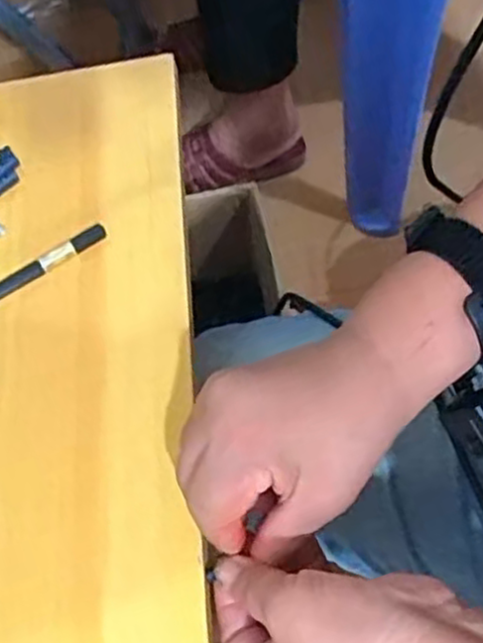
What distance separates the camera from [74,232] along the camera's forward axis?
1.399ft

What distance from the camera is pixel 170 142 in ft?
1.507

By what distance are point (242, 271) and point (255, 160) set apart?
202 millimetres

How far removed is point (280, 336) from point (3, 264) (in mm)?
164

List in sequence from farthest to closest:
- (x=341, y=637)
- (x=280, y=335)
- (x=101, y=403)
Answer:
(x=280, y=335) → (x=101, y=403) → (x=341, y=637)

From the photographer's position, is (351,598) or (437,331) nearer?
(351,598)

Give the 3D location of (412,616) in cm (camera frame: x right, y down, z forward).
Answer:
(6.2, 10.7, 24.4)

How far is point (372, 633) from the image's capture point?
240 millimetres

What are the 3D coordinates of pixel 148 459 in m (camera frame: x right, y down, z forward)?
(-0.047, 0.070, 0.353)

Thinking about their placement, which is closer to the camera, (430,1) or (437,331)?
(437,331)

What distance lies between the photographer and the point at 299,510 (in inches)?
11.58

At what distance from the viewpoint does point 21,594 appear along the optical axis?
12.75 inches

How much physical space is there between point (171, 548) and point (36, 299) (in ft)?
0.527

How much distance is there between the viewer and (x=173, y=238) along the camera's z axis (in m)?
0.421

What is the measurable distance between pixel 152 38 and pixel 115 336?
100.2 cm

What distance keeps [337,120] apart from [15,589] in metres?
0.930

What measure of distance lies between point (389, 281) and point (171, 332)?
120mm

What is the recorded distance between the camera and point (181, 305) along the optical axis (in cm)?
39.3

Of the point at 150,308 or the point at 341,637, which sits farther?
the point at 150,308

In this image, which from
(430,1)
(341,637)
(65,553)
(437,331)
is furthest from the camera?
(430,1)

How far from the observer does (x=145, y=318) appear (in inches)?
15.42

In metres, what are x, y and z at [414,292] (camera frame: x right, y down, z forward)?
(0.074, -0.011, 0.312)

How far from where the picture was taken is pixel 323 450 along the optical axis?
28.5cm
